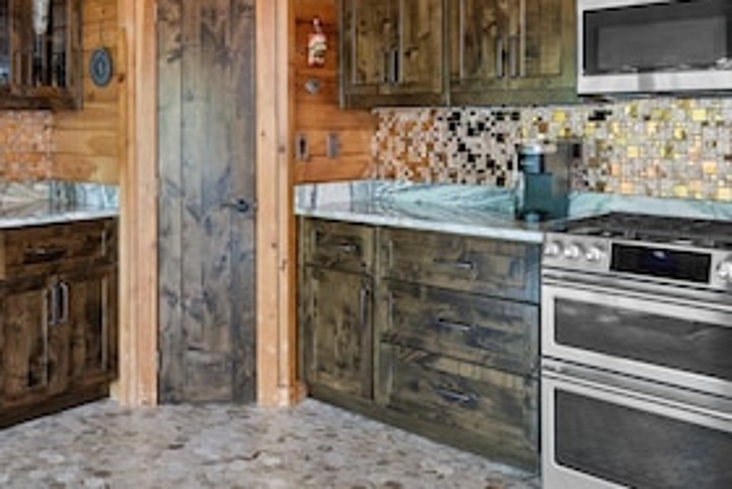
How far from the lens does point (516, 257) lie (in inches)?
125

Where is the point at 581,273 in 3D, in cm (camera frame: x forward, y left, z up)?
(299, -73, -8)

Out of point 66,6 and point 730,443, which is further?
point 66,6

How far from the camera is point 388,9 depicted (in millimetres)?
3742

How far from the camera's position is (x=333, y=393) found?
154 inches

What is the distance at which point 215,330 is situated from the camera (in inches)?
153

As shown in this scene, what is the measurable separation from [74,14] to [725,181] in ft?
9.93

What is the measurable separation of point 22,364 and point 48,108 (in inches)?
50.8

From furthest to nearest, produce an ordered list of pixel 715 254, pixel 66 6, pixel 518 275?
pixel 66 6 → pixel 518 275 → pixel 715 254

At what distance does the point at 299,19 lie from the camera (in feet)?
12.3

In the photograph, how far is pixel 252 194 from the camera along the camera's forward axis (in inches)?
150

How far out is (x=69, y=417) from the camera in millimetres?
3677

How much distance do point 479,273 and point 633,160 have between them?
2.73 ft

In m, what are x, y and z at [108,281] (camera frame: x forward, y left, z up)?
(3.83, 1.25, -0.18)

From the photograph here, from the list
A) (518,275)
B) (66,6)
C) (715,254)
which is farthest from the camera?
(66,6)

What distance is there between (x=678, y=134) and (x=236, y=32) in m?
1.93

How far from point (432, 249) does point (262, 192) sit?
0.88 m

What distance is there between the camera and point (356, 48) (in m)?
3.88

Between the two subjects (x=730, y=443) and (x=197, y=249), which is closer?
(x=730, y=443)

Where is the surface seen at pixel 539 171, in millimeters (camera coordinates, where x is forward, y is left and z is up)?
(3553, -719, 326)

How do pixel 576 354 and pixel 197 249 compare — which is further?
pixel 197 249

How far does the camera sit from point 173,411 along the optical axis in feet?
12.5

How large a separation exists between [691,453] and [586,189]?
1.20m
